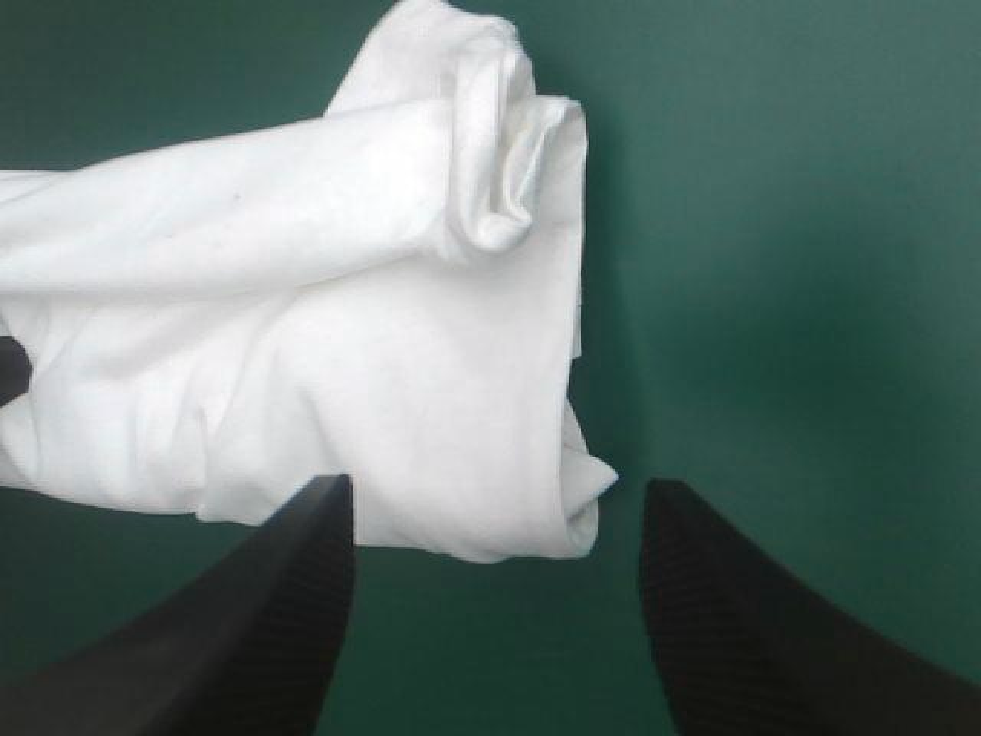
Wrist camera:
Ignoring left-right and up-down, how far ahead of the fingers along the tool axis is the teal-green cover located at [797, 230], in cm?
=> approximately 10cm
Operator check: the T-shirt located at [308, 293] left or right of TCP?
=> left
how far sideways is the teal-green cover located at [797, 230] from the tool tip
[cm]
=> right by 8cm
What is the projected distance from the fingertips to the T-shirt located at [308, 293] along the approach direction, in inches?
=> approximately 5in
